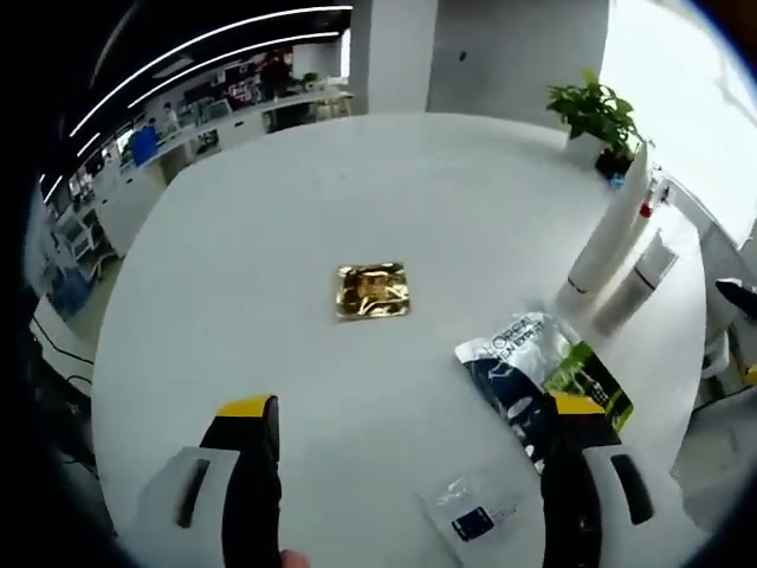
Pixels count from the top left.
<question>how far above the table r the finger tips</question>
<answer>The tips are 0.049 meters up.</answer>
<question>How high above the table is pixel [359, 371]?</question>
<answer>It's 0.000 meters up.</answer>
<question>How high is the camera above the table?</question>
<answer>The camera is at 0.176 meters.</answer>
